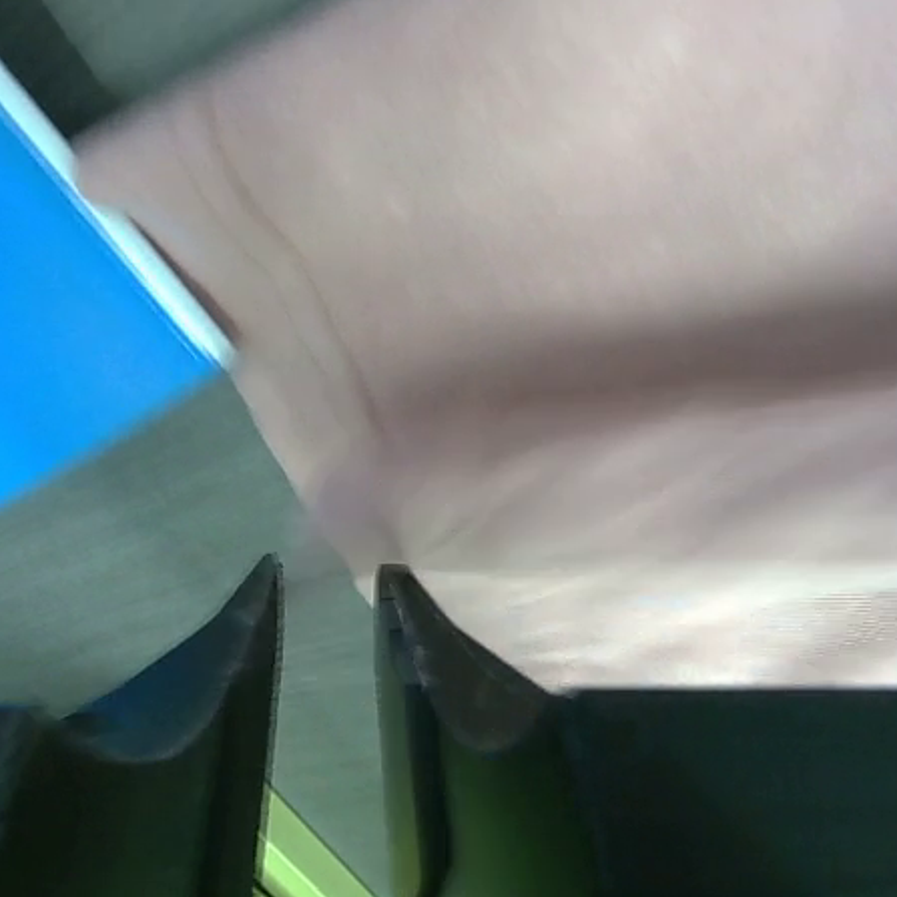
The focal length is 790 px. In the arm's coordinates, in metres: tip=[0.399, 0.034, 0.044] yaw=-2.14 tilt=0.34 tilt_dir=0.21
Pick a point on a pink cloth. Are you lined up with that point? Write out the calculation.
Pink cloth: at (601, 281)
Going straight down, the gripper lands at: (363, 490)
Offset right in the picture ≈ 0.040 m
Offset up in the picture ≈ 0.049 m
Picture right, in the arm's axes = (cos(yaw), sin(yaw)) = (cos(-2.14), sin(-2.14)) = (-0.539, -0.842)
Picture up, in the arm's axes = (-sin(yaw), cos(yaw)) = (0.842, -0.539)
Move = offset right × picture right + offset up × picture up = 0.040 × (-0.539, -0.842) + 0.049 × (0.842, -0.539) = (0.020, -0.060) m
Target = tip + move = (0.399, 0.034) + (0.020, -0.060) = (0.419, -0.026) m
Length of the move = √(0.020² + (-0.060)²) = 0.063 m
Lined up (within 0.02 m)? 0.063 ≥ 0.02, so no
